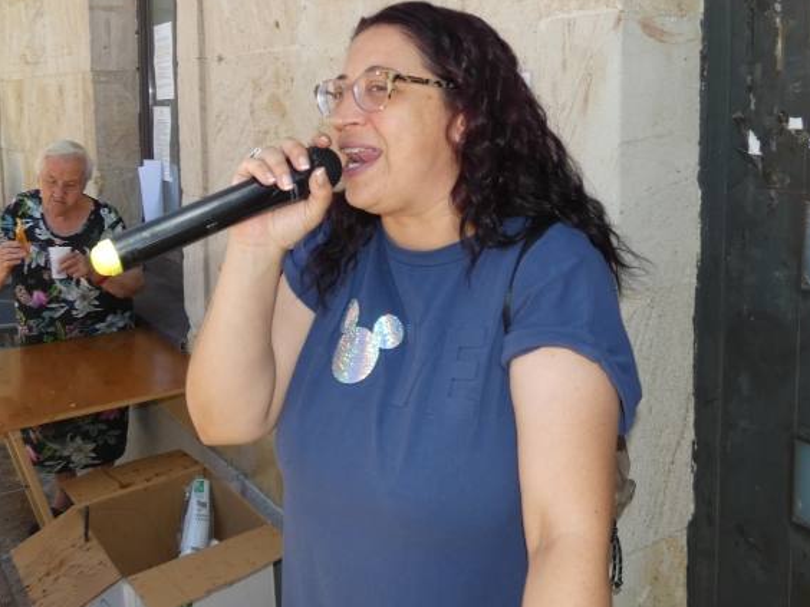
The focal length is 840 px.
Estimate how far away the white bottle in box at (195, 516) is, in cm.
301.8
